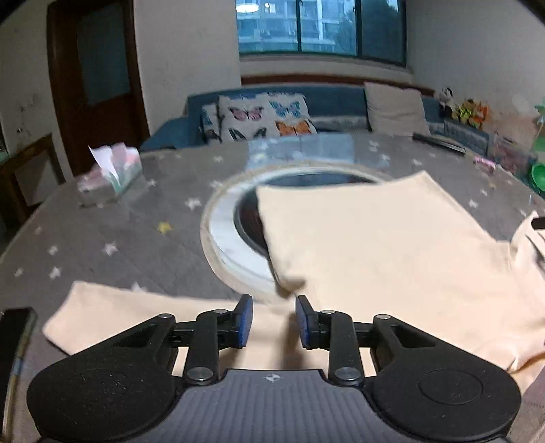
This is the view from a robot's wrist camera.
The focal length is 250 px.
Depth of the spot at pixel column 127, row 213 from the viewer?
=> 33.0 centimetres
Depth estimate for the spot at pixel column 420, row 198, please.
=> 31.8 centimetres
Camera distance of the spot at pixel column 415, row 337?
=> 7.8 centimetres
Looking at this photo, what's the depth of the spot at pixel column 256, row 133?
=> 139.7 centimetres
